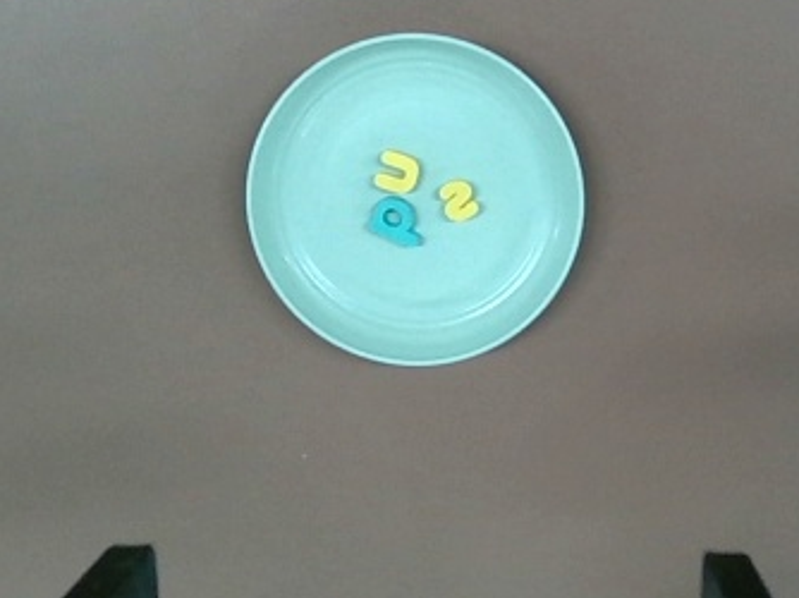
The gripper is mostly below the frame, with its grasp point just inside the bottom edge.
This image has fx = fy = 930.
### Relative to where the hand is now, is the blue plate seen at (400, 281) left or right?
left

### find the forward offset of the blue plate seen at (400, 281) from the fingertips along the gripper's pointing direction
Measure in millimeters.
411 millimeters

